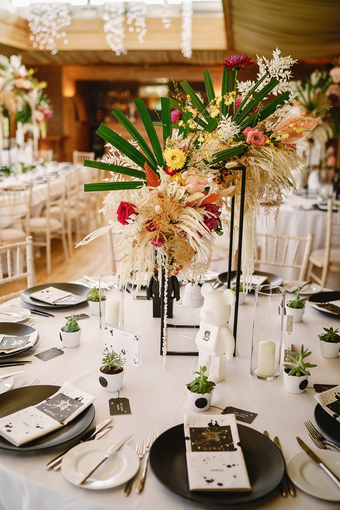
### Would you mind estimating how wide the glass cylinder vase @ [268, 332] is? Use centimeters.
7.9

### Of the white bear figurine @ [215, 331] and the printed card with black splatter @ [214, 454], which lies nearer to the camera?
printed card with black splatter

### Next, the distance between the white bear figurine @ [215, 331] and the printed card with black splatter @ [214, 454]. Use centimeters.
37.1

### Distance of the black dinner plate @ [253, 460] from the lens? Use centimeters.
161.9

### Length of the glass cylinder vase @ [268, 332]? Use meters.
0.261

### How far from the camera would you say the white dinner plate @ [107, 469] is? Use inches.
62.6

